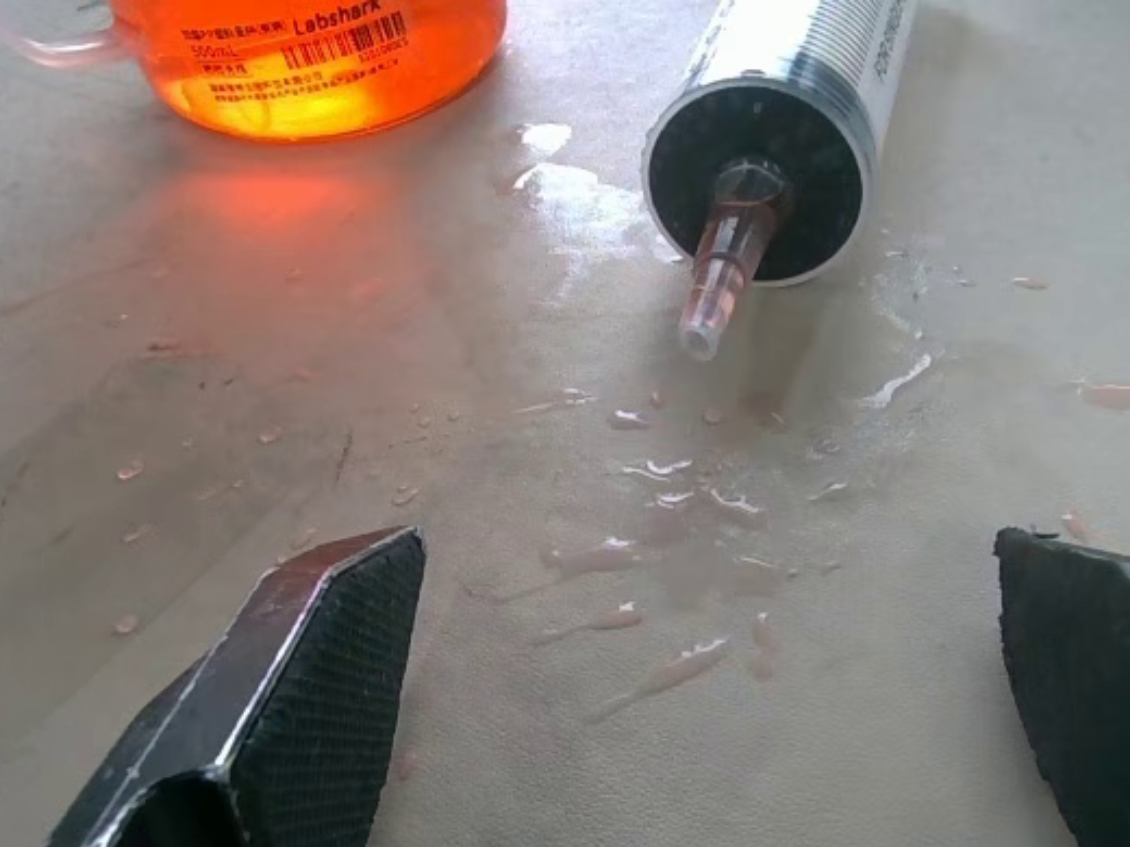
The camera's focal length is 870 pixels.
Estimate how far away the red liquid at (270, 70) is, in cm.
17.3
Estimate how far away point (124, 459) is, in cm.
12.9
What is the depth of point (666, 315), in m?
0.142
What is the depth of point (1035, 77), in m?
0.176
